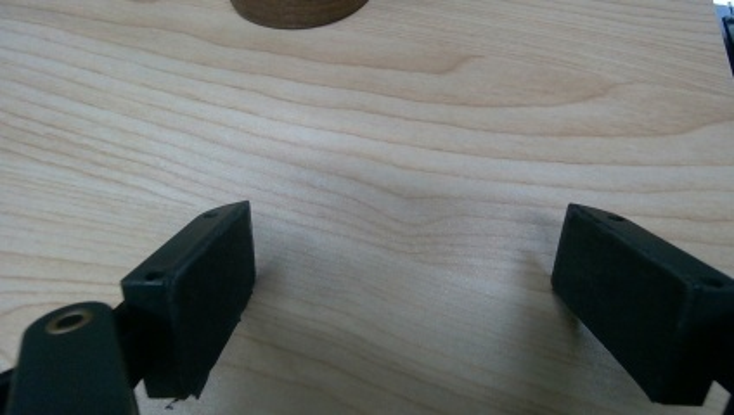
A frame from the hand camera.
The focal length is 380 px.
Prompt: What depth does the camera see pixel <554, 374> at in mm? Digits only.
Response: 89

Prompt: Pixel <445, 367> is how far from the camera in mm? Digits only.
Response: 90

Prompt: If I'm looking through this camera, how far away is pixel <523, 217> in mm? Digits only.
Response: 109

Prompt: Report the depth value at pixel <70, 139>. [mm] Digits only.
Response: 124

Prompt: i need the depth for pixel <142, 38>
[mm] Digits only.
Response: 147

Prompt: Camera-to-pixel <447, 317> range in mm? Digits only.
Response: 96

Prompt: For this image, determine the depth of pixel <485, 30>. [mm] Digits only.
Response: 147

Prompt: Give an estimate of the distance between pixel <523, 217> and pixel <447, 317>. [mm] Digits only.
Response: 38

